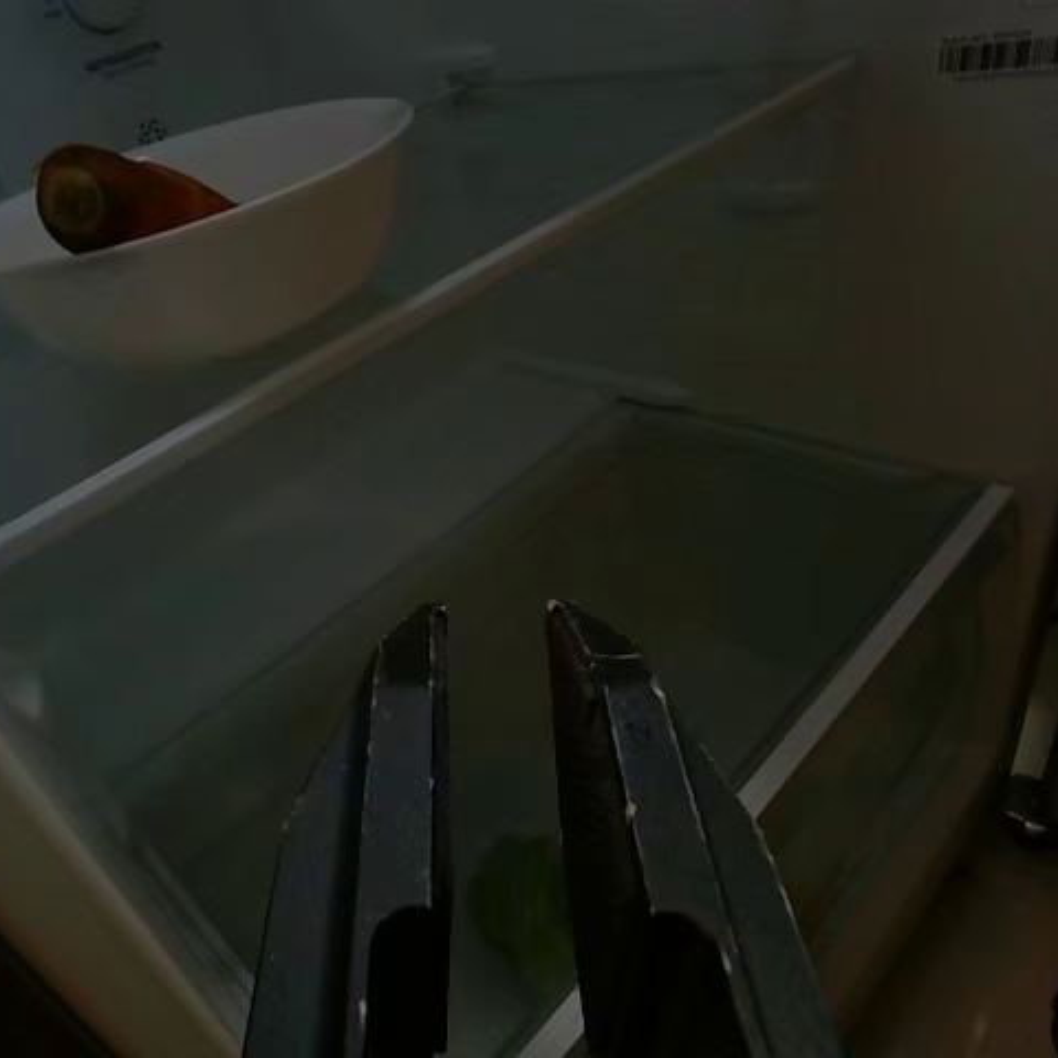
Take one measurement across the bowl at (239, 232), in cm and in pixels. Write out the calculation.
Actual span ~ 12.6 cm
Opposite edges: (13, 317), (395, 174)
Span in the image = sqrt((395 - 13)**2 + (317 - 174)**2) = 408 px
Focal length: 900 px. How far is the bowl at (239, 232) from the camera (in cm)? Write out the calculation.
Depth = focal length * actual span / span in the image = 900 * 12.6 / 408 = 27.8 cm
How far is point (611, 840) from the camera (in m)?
0.08
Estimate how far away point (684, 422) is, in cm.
62.6
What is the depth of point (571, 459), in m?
0.64
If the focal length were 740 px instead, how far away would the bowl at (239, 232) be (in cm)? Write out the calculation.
Depth = focal length * actual span / span in the image = 740 * 12.6 / 408 = 22.9 cm
